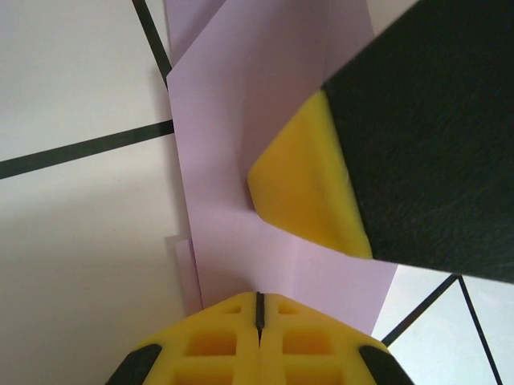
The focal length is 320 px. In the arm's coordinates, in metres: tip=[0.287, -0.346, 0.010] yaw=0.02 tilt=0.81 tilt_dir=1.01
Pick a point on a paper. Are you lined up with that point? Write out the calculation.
Paper: at (233, 120)
Spot straight below the gripper: (254, 308)
Gap right in the picture ~ -0.008 m
Gap up in the picture ~ 0.058 m
Picture right, in the arm's axes = (cos(yaw), sin(yaw)) = (cos(0.02), sin(0.02)) = (1.000, 0.020)
Picture up, in the arm's axes = (-sin(yaw), cos(yaw)) = (-0.020, 1.000)
Move = gap right * picture right + gap up * picture up = -0.008 * (1.000, 0.020) + 0.058 * (-0.020, 1.000) = (-0.009, 0.058) m
Goal = tip + move = (0.287, -0.346) + (-0.009, 0.058) = (0.278, -0.288) m
Distance to move = sqrt((-0.009)**2 + 0.058**2) = 0.059 m
Lined up (within 0.02 m)? 0.059 >= 0.02, so no
